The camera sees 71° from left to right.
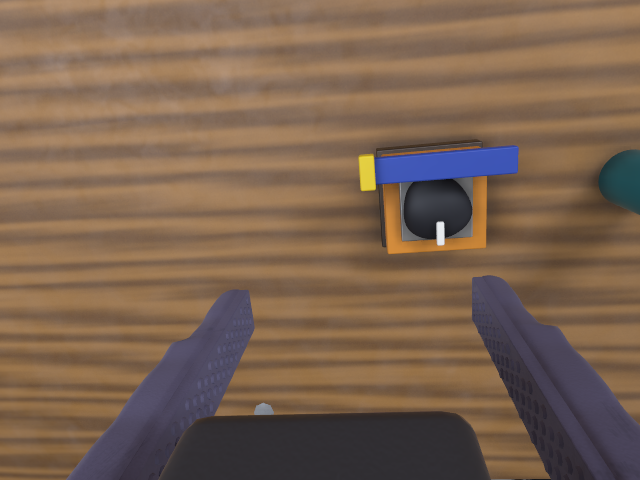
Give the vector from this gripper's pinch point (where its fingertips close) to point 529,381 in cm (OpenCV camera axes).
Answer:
(3.4, 0.9, -6.2)

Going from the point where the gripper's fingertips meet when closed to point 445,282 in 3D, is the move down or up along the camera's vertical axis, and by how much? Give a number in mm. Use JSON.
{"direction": "down", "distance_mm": 32}

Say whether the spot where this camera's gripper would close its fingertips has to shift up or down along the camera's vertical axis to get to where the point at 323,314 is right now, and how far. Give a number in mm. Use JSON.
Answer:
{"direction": "down", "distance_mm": 79}

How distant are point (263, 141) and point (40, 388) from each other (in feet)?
1.751

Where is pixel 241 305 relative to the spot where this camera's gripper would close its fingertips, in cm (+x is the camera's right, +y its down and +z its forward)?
(-4.2, -0.1, -0.9)

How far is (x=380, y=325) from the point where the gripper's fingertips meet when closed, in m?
0.464

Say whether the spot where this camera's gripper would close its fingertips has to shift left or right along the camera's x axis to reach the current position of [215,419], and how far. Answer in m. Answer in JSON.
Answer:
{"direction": "left", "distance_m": 0.026}

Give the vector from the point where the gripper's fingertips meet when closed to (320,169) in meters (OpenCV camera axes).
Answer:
(-0.014, -0.111, 0.391)

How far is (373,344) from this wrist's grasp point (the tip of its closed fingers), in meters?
0.479

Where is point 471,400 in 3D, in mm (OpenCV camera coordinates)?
(216, 229, 639)

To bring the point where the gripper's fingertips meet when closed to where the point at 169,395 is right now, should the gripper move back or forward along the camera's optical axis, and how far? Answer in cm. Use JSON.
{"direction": "back", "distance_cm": 5.9}

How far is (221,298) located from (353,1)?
447 millimetres

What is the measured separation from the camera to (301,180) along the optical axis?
56.4 centimetres

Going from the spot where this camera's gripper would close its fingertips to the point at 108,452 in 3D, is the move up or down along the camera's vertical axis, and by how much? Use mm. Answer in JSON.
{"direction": "down", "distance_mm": 19}

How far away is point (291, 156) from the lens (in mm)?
556

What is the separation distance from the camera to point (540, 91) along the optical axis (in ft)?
1.666

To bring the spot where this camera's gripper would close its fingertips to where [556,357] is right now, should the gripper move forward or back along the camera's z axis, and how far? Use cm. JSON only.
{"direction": "back", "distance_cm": 6.0}

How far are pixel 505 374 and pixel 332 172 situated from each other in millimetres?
454

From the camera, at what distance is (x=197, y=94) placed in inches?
21.40

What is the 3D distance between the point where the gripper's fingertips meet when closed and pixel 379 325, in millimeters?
464
